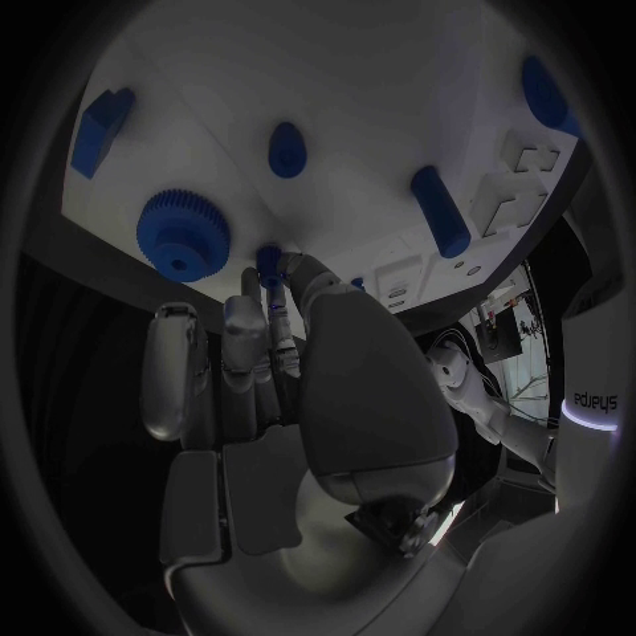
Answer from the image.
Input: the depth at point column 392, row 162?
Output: Looks like 2.7 inches.
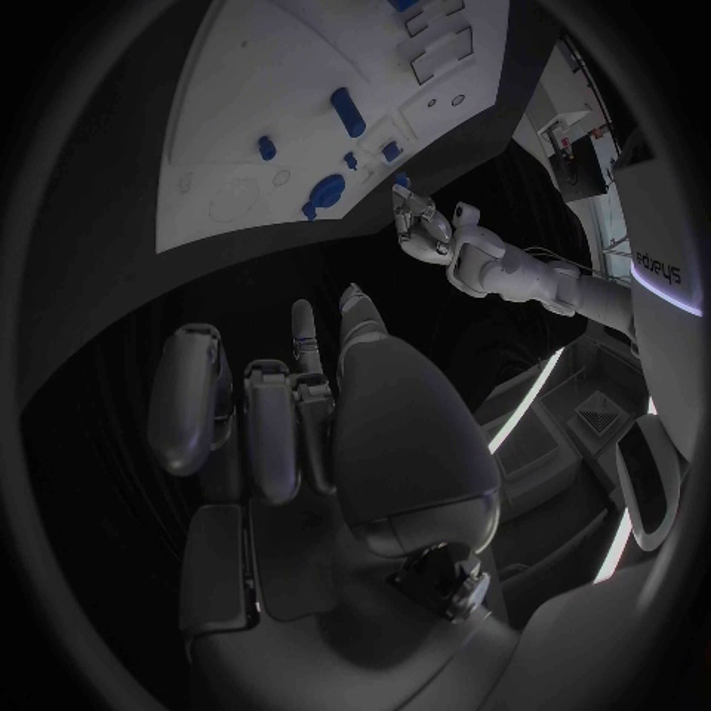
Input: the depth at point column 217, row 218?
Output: Looks like 7.4 inches.
